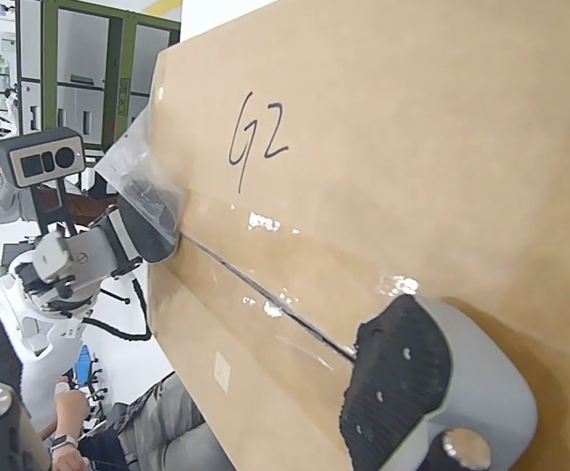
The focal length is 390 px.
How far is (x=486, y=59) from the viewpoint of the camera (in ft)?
0.303

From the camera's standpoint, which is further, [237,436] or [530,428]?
[237,436]

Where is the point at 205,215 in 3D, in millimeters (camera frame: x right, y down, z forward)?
(-45, -11, 214)

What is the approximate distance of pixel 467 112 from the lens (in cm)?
9.6

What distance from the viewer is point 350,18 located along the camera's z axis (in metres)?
0.126

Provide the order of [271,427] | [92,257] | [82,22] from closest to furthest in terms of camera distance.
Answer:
[271,427] < [92,257] < [82,22]

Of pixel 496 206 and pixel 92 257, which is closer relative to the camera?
pixel 496 206

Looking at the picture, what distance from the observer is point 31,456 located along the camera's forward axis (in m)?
0.063

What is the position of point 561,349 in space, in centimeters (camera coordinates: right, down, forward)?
(5.2, 2.2, 7.9)

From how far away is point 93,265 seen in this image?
27.3cm

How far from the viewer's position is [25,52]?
163.2 cm

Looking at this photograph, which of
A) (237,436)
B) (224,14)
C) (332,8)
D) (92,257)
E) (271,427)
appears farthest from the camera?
(224,14)

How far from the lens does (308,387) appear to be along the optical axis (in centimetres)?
14.8

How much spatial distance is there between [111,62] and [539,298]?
196.2 cm

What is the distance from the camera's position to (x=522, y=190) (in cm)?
8.6

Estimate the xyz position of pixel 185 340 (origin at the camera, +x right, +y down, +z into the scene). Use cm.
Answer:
(-7.1, 7.4, 26.0)

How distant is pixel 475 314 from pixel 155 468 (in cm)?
106.0

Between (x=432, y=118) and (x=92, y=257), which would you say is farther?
(x=92, y=257)

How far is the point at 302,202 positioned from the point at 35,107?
6.844 ft

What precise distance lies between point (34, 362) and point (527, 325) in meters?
0.440

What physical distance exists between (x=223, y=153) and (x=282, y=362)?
0.105m

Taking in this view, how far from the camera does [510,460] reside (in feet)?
0.243
